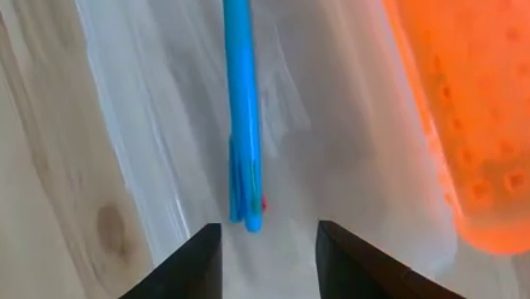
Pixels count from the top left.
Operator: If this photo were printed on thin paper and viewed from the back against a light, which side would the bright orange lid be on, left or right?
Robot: left
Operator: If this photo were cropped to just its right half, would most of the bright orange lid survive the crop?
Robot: yes
